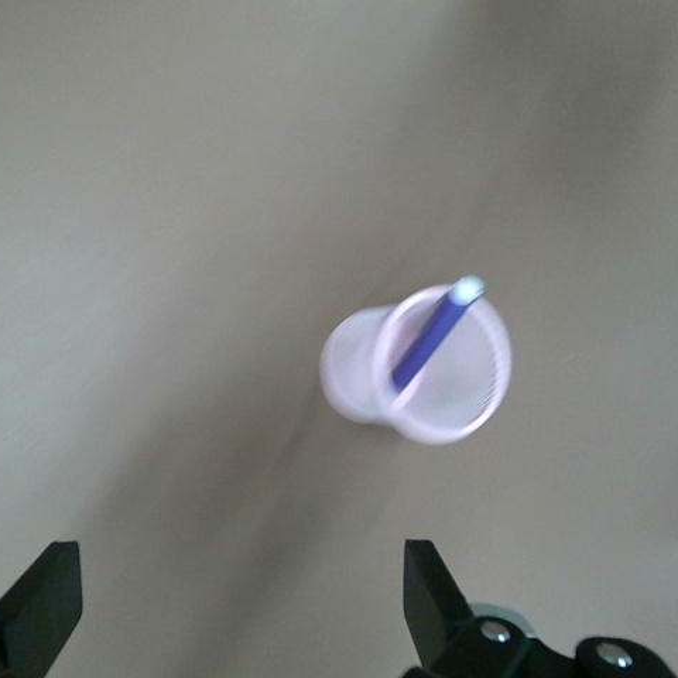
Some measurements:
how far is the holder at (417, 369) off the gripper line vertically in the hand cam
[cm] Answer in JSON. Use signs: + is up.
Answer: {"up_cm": 3.0}
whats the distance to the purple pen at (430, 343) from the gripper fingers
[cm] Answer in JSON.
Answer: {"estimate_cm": 21.2}
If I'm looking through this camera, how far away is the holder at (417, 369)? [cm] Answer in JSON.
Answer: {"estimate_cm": 35.2}
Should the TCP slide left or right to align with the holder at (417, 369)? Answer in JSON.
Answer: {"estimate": "right"}
